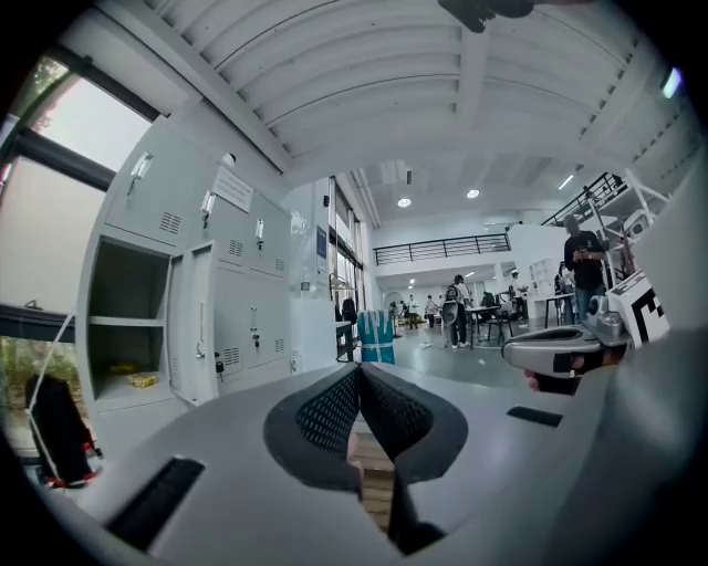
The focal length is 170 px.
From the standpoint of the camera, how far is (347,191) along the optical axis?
4920mm

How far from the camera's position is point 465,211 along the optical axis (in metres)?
5.74

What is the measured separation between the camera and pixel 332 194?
3978mm

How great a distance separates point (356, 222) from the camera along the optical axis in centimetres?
617.7

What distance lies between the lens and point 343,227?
472.9cm

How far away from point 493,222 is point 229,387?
8.34 metres

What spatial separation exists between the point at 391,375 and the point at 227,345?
0.70m

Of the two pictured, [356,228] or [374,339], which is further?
[356,228]

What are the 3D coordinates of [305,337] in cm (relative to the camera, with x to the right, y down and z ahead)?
(-29.7, 33.6, 94.8)

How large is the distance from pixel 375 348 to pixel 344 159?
2.02m

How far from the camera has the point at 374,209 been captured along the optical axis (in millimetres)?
5970

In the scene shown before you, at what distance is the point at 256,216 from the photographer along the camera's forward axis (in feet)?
2.41

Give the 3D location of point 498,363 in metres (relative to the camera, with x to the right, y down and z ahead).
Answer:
(2.030, 1.163, 1.802)

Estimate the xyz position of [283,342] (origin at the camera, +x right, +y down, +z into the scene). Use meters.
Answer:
(-0.392, 0.332, 0.842)

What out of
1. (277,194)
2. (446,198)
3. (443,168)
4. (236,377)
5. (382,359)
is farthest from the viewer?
(446,198)

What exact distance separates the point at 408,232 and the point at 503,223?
163.27 inches

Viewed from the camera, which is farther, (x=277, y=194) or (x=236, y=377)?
(x=277, y=194)

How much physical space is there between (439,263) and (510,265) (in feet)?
10.23

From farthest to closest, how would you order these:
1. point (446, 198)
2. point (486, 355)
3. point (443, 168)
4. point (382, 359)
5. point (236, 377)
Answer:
point (446, 198), point (443, 168), point (486, 355), point (382, 359), point (236, 377)

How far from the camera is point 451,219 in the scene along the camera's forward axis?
579.5 centimetres

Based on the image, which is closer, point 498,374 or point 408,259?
point 498,374

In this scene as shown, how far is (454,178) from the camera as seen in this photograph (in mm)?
4337

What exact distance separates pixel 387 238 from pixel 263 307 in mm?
5869
